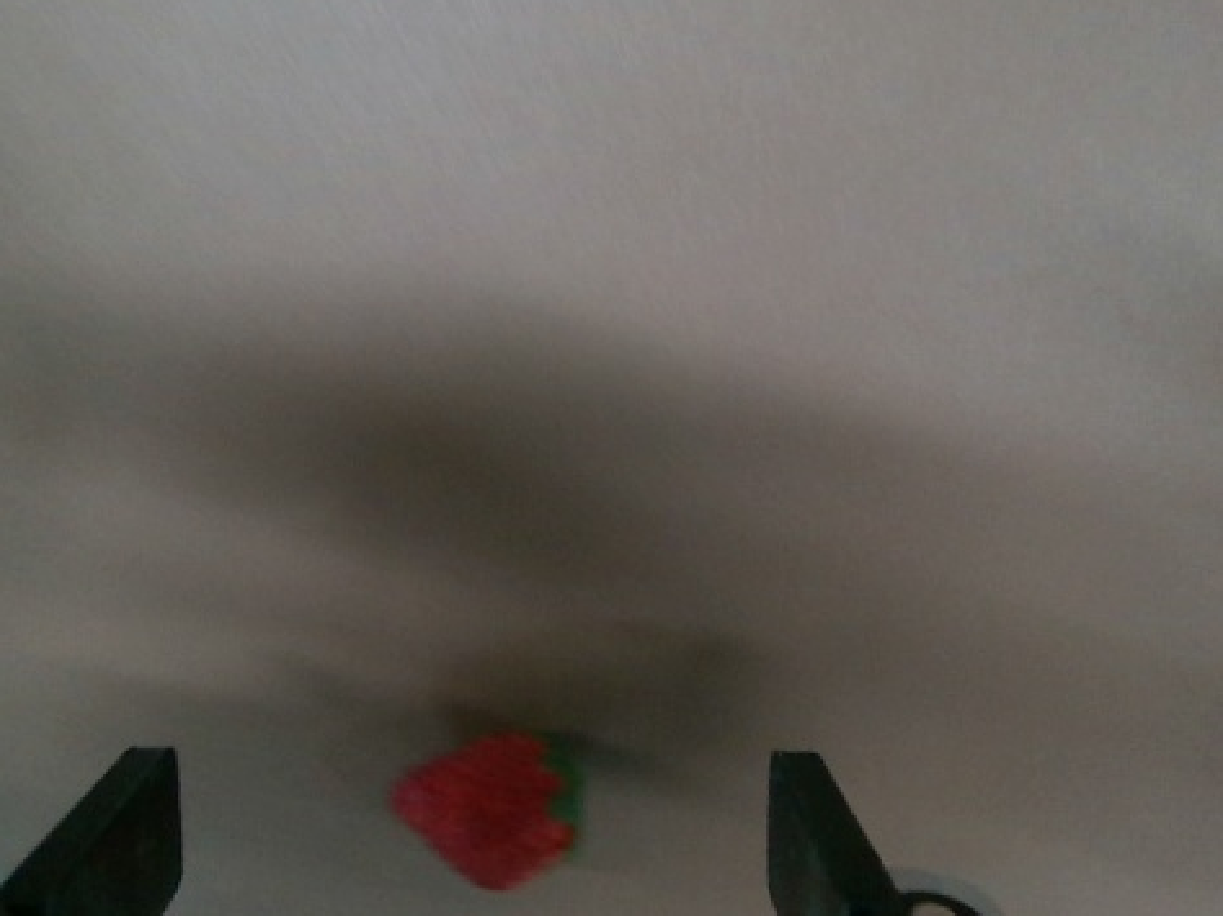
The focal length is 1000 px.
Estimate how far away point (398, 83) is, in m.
0.193
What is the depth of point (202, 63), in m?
0.188
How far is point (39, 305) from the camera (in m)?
0.192
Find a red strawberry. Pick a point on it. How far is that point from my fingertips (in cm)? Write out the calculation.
Where the fingertips would meet: at (476, 773), depth ≈ 16.4 cm
Red strawberry: at (494, 803), depth ≈ 20.5 cm
Forward = object depth - fingertip depth = 20.5 - 16.4 = 4.1 cm
Right of the fingertips ≈ 0.1 cm
Down from the fingertips ≈ 2.2 cm
Distance = sqrt(forward^2 + right^2 + down^2) = sqrt(4.1^2 + 0.1^2 + 2.2^2) = 4.7 cm
